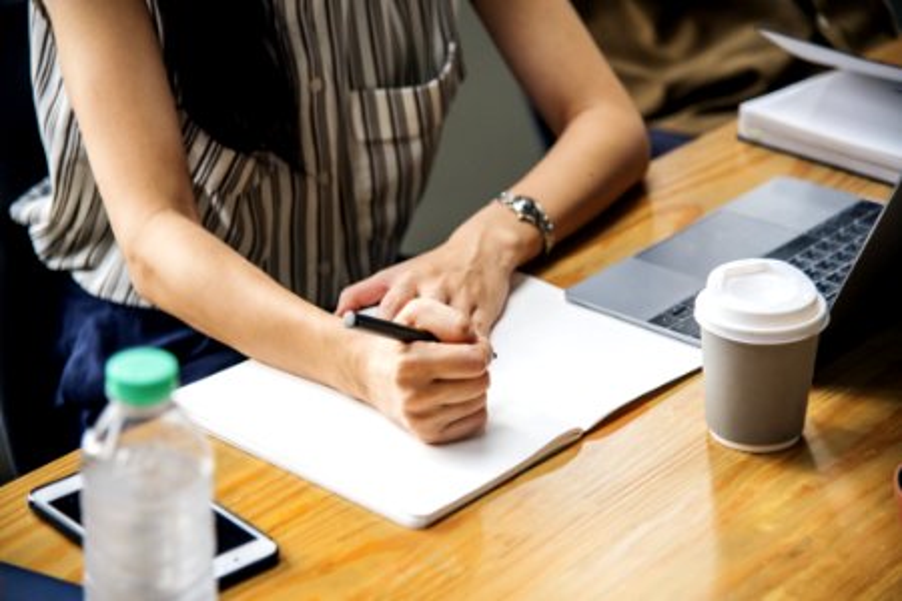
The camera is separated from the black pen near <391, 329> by 1.55 metres.
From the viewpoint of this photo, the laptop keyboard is 1.78 metres away.
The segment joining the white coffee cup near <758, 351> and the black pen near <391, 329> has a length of 0.25 metres.
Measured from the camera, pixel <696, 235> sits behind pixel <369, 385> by 0.27 metres.
